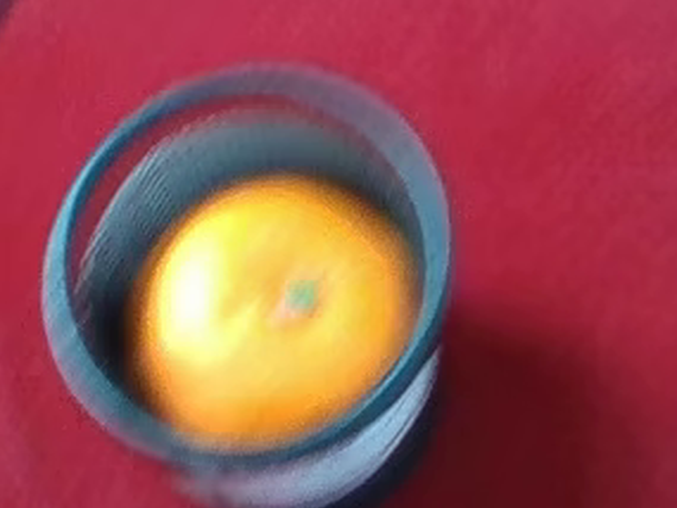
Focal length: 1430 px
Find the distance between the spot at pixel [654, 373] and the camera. 39.2 centimetres
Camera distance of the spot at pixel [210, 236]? 34.2 centimetres
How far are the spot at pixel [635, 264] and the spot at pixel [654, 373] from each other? 3.1 centimetres
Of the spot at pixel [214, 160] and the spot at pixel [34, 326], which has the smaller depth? The spot at pixel [214, 160]
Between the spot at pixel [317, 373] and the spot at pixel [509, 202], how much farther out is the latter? 8.2 centimetres
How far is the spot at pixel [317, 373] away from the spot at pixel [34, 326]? 11.6 centimetres
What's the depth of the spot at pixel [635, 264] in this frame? 40.2 centimetres
